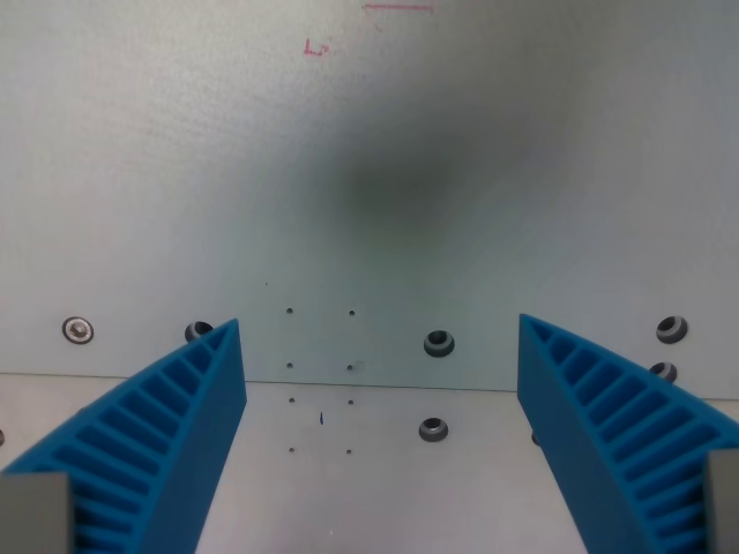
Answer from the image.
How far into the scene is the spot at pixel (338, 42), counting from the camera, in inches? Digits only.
13.3

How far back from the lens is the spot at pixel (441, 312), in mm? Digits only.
387

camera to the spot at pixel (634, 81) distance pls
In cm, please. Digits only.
34.4

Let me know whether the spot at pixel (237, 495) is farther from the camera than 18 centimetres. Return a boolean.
true

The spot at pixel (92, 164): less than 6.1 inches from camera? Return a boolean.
false

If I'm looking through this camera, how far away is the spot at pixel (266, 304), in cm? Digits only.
38.5

